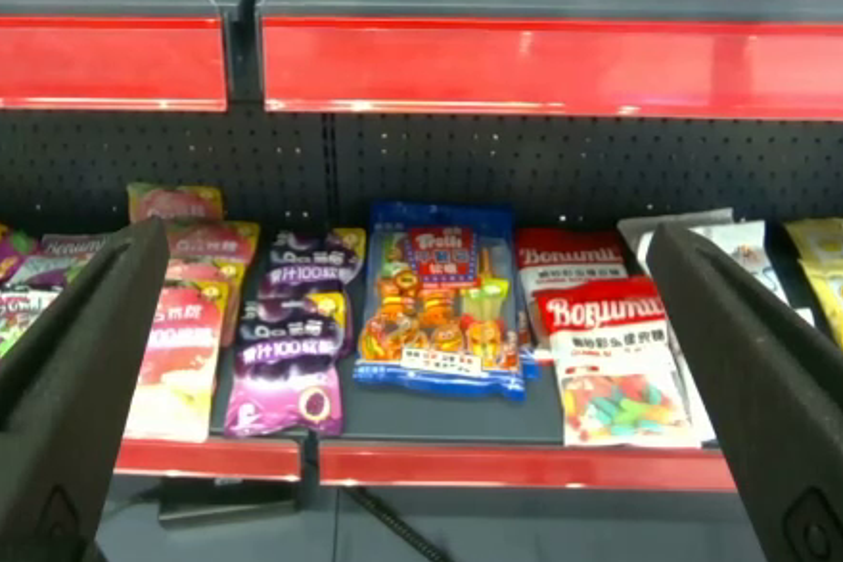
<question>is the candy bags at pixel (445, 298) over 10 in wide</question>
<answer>no</answer>
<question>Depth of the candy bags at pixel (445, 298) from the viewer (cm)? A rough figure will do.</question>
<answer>64 cm</answer>
